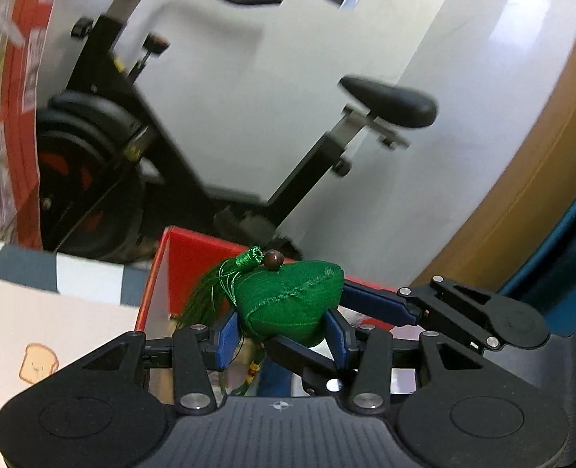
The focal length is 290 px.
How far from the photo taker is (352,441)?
0.046 meters

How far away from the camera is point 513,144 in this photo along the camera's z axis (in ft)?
1.503

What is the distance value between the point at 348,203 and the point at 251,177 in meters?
0.349

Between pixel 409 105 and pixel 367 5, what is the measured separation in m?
0.468

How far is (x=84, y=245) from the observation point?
66.4 centimetres

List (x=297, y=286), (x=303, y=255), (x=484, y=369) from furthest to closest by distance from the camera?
(x=303, y=255) > (x=297, y=286) > (x=484, y=369)

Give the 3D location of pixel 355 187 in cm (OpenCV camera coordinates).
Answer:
(22.8, -16.0, 97.4)

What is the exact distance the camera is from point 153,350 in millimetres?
87

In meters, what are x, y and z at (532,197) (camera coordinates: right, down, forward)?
(0.544, -0.088, 0.481)

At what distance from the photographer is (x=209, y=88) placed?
795mm

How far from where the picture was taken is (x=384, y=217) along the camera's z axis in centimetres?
81.3

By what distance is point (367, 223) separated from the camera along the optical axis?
0.882 m

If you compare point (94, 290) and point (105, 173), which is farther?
point (105, 173)

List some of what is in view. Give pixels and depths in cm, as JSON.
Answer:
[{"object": "table", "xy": [52, 326], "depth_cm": 21.3}, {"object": "red box", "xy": [193, 255], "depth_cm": 24.5}, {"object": "green sachet", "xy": [291, 300], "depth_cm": 13.3}, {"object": "brown bead", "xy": [273, 259], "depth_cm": 14.9}, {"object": "exercise bike", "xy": [130, 138], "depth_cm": 55.1}]

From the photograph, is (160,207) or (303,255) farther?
(303,255)

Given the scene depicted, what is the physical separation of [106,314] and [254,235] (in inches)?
13.50

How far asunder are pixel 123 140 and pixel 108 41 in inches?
9.07

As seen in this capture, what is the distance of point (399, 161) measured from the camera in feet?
2.621
